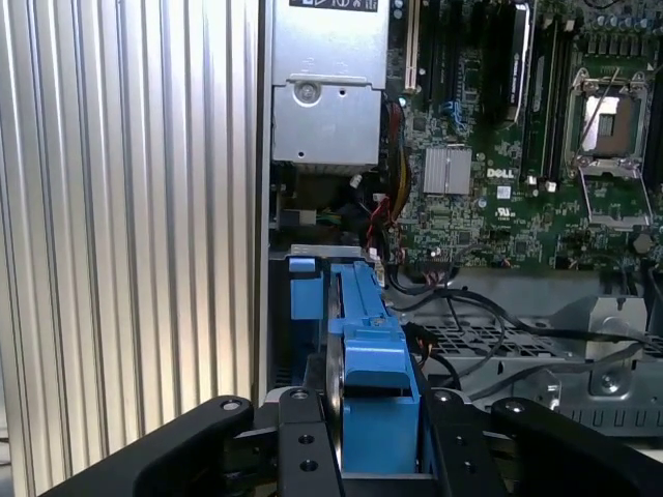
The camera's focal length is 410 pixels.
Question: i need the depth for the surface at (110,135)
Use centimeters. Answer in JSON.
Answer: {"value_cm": 39.9}

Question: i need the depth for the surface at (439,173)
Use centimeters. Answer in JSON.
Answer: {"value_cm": 38.4}

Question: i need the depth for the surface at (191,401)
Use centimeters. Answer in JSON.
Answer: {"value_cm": 44.0}

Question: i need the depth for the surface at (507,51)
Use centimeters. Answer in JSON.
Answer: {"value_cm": 32.5}

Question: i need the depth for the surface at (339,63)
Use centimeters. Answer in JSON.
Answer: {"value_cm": 23.6}

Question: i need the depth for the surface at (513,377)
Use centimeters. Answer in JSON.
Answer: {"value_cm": 32.5}

